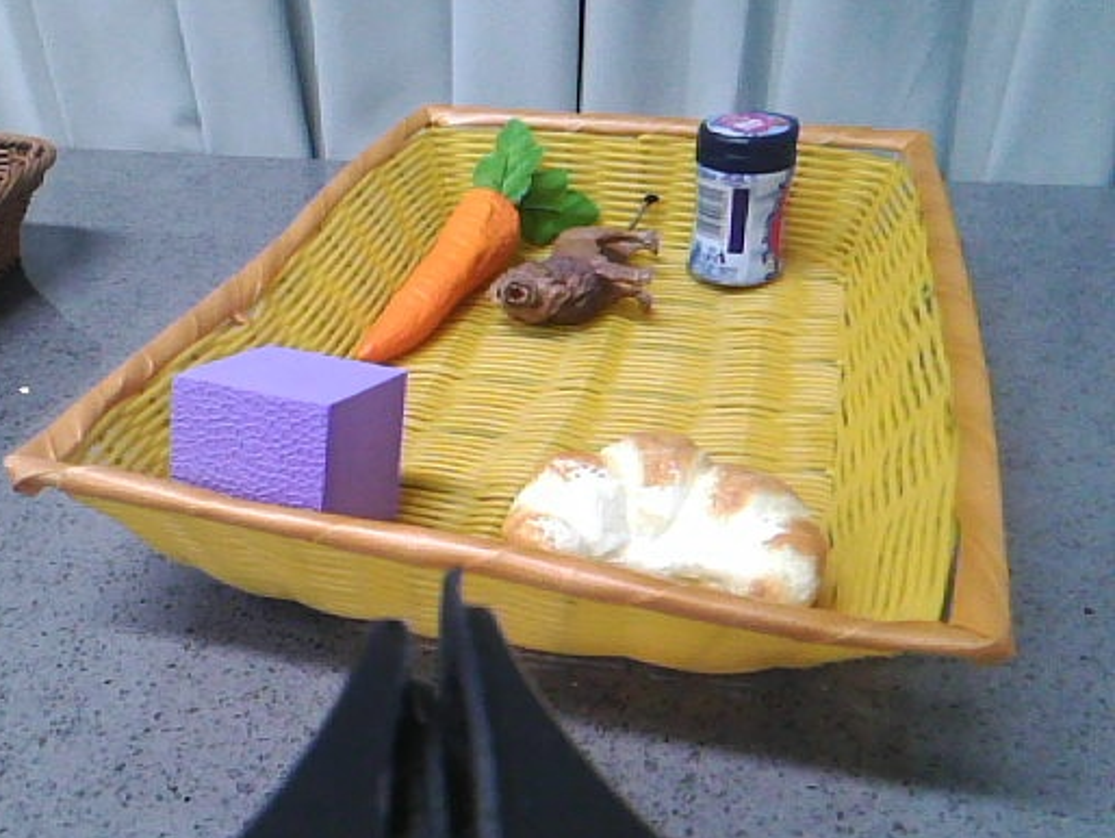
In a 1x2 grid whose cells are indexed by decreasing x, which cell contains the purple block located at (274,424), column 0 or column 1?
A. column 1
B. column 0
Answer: A
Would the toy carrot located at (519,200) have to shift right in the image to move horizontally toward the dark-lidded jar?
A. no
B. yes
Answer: B
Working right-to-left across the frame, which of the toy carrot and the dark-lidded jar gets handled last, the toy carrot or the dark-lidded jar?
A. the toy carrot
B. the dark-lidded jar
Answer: A
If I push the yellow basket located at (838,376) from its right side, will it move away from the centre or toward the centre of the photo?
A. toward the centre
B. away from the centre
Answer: A
